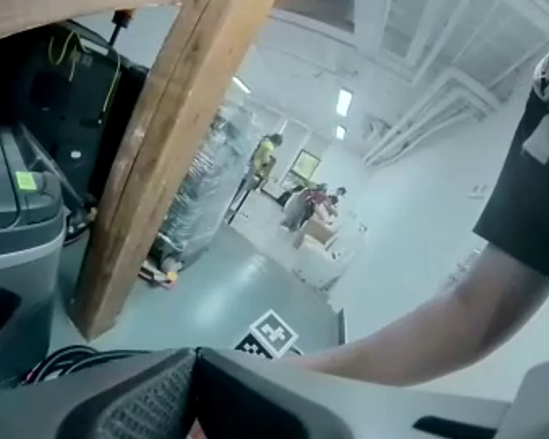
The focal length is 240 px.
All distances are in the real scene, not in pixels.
How far are the spot at pixel (149, 96) and the spot at pixel (370, 308) from each other?
~7.6 feet
What's the distance to the spot at pixel (355, 306) from the camera position?
~8.2 feet
Please tell me the depth of the spot at pixel (389, 284) as seen from the camera.
~7.1 feet
Which is further off, the spot at pixel (149, 96) or the spot at pixel (305, 34)?
The spot at pixel (305, 34)
